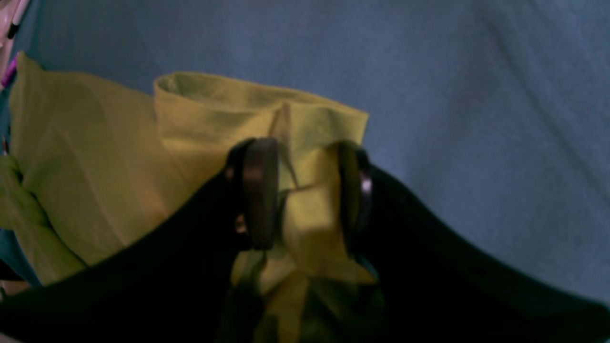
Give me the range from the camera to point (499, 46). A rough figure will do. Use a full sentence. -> The camera sees point (499, 46) at a depth of 90 mm.
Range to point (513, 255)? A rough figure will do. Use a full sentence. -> The distance between the lens and point (513, 255) is 89 mm.
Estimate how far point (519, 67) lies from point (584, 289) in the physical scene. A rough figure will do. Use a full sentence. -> Point (519, 67) lies at a distance from point (584, 289) of about 74 mm.
